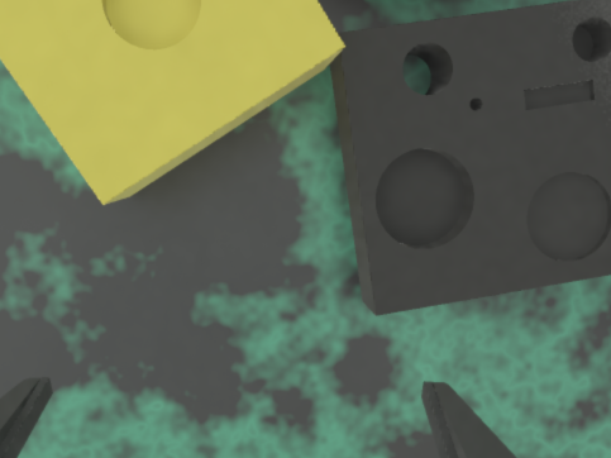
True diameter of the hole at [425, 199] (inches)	2.1
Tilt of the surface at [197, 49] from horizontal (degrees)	0
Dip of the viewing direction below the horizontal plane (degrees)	80
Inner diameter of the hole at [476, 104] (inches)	0.3
